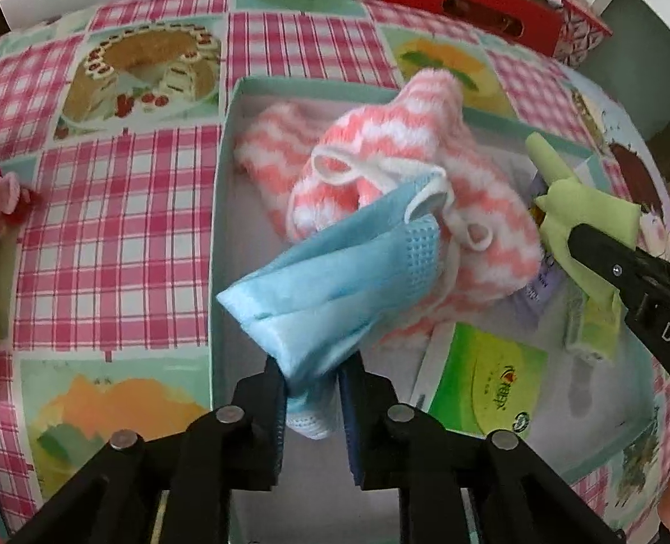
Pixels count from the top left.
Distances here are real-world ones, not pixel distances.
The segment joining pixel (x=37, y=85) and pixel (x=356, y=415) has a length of 29 cm.
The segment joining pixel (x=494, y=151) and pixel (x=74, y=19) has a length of 37 cm.
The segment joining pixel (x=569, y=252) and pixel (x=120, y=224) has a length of 23 cm.
